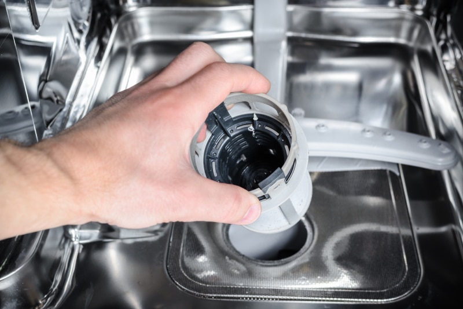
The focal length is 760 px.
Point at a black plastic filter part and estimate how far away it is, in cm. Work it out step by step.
Location: (244, 148)
Opposite edges: (205, 151), (290, 143)
Size in the image = sqrt((290 - 205)^2 + (151 - 143)^2) = 85 px
Real size ≈ 7.1 cm
Depth = focal length * real size / size in the image = 760 * 7.1 / 85 = 63.5 cm
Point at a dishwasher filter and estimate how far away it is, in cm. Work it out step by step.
Location: (324, 253)
Opposite edges: (168, 272), (411, 231)
Size in the image = sqrt((411 - 168)^2 + (272 - 231)^2) = 246 px
Real size ≈ 22.6 cm
Depth = focal length * real size / size in the image = 760 * 22.6 / 246 = 69.8 cm
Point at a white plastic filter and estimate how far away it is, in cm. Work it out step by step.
Location: (280, 189)
Opposite edges: (245, 94), (293, 225)
Size in the image = sqrt((293 - 245)^2 + (225 - 94)^2) = 140 px
Real size ≈ 11.2 cm
Depth = focal length * real size / size in the image = 760 * 11.2 / 140 = 60.8 cm
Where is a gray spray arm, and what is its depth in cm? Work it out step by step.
Location: (375, 144)
Opposite edges: (304, 132), (458, 157)
Size in the image = sqrt((458 - 304)^2 + (157 - 132)^2) = 156 px
Real size ≈ 15.0 cm
Depth = focal length * real size / size in the image = 760 * 15.0 / 156 = 73.1 cm
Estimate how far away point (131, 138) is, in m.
0.544
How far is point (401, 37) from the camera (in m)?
0.878
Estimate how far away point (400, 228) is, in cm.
70.9
